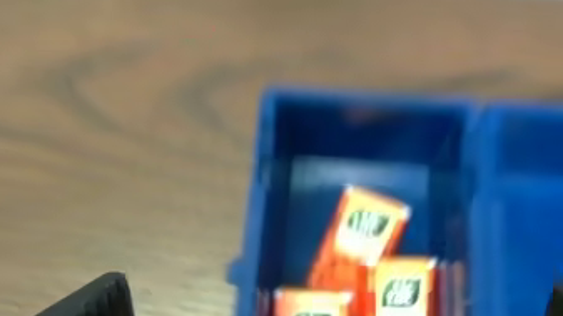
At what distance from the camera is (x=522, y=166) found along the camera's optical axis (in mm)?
290

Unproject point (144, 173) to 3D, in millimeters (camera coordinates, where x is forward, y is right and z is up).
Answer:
(322, -78, -8)

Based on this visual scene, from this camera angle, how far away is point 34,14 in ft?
1.19

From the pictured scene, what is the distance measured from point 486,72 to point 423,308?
0.510ft

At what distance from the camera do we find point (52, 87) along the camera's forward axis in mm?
344

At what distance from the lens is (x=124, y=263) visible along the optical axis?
30.7 centimetres

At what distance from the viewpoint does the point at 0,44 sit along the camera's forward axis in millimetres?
357

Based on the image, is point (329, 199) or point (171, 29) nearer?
point (329, 199)

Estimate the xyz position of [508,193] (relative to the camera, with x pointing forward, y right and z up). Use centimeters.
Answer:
(30.1, 13.0, -2.0)

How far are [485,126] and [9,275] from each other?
0.850 feet

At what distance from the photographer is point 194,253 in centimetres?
30.6

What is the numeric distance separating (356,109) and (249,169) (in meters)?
0.10

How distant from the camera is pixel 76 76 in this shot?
0.35 metres

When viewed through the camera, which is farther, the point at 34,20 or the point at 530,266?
the point at 34,20

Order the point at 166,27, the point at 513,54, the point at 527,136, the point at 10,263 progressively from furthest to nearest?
the point at 166,27 > the point at 513,54 > the point at 10,263 > the point at 527,136

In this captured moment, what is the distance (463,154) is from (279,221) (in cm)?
9.5

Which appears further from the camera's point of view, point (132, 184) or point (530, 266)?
point (132, 184)

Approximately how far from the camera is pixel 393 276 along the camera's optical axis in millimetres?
264

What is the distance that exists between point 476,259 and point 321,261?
0.292 feet

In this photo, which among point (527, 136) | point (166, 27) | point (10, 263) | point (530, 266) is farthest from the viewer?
point (166, 27)

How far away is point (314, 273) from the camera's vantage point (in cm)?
28.1

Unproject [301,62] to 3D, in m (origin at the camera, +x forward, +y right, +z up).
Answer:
(0.339, 0.013, 0.060)

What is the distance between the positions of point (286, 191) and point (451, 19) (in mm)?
161
